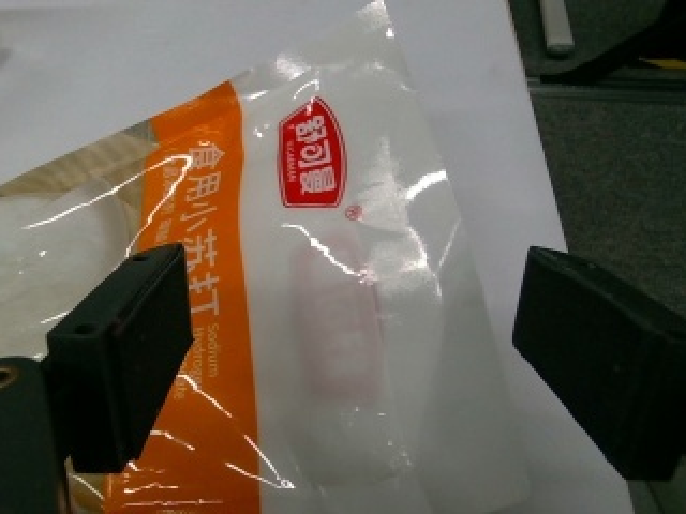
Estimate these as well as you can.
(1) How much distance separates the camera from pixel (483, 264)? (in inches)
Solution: 6.8 in
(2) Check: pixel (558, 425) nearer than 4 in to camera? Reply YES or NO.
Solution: NO
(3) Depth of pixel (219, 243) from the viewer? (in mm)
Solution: 140 mm
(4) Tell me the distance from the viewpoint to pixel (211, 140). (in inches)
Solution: 6.5 in
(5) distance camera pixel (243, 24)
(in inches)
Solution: 11.0 in
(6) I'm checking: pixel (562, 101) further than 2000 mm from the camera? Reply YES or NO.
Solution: NO
